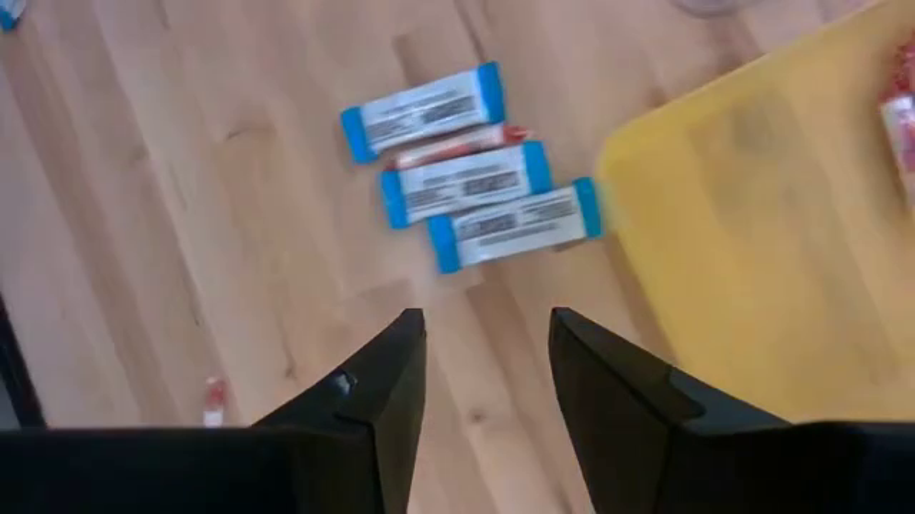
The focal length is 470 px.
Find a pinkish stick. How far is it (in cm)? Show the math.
Position in the image: (461, 143)
Edge pixels: (392, 160), (526, 129)
Size in pixels = sqrt((526 - 392)^2 + (160 - 129)^2) = 138 px
Real size: about 7.8 cm
Depth = focal length * real size / size in pixels = 470 * 7.8 / 138 = 26.6 cm
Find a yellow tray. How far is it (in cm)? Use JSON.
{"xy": [801, 214], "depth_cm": 24.6}
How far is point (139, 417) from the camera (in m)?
0.31
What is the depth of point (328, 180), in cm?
28.5
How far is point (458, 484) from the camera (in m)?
0.28
